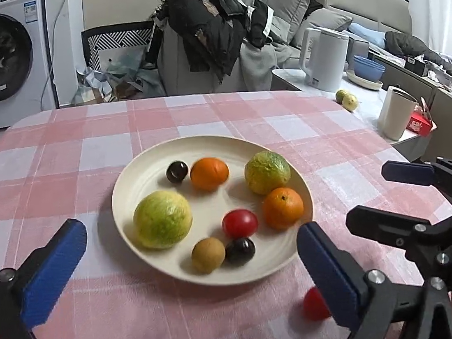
Q1. Would sliding the yellow-green fruit near x=162, y=217 leftward in the image start closing the horizontal gap to the large orange near x=283, y=205?
A1. no

Q2. Reading the scene right to left like a line of text, which comes first, the yellow-green fruit near x=162, y=217 or the large orange near x=283, y=205?
A2. the large orange

